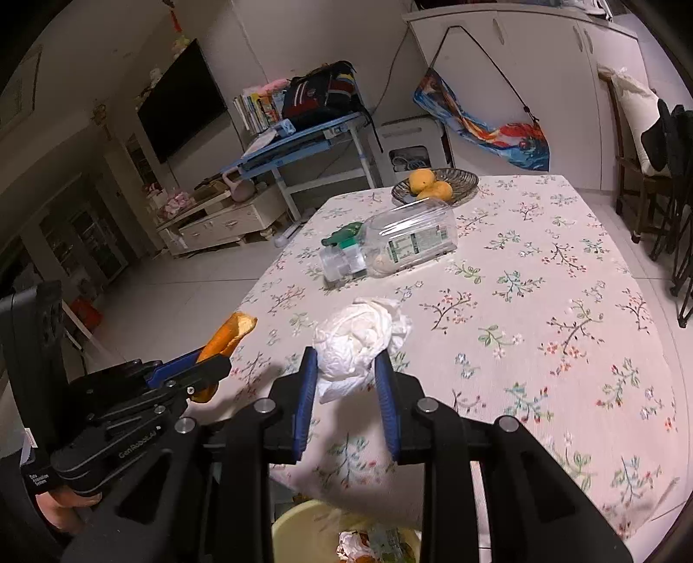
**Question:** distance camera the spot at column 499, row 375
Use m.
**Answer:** About 0.163 m.

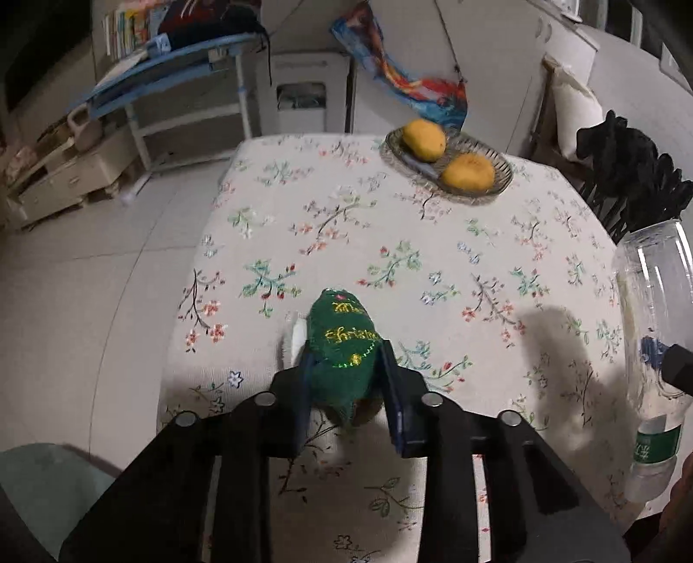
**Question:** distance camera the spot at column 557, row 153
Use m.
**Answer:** About 0.779 m.

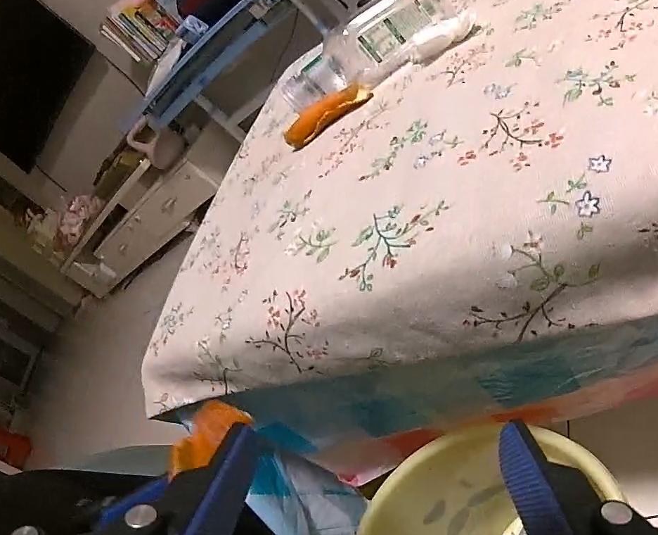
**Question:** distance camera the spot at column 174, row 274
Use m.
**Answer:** About 1.893 m.

